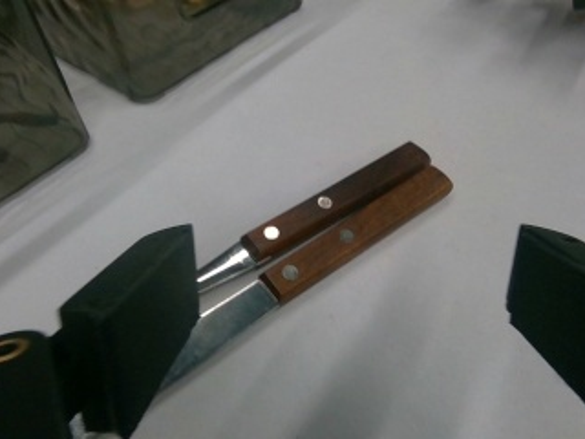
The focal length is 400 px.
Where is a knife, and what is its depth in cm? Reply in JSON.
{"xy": [295, 225], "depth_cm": 15.8}
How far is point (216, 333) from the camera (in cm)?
13.6
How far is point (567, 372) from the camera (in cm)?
7.5
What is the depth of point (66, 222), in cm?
16.0
